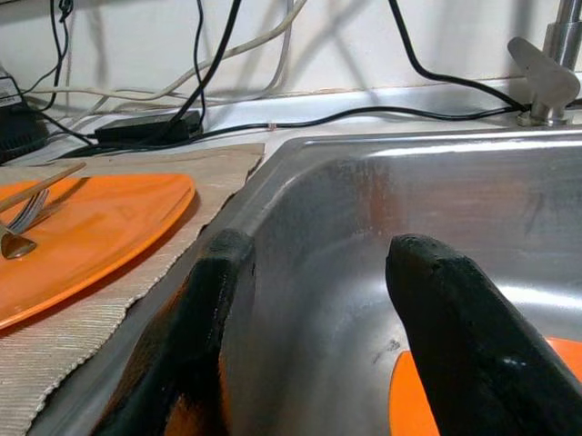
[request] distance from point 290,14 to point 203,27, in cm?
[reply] Close to 15 centimetres.
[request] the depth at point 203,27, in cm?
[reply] That's 45 centimetres.
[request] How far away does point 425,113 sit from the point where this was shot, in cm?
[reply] Approximately 42 centimetres.
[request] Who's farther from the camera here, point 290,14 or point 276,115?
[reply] It's point 276,115.
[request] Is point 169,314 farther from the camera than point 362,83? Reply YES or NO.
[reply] NO
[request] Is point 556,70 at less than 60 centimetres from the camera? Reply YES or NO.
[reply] YES
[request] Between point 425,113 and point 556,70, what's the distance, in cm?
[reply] Around 13 centimetres.
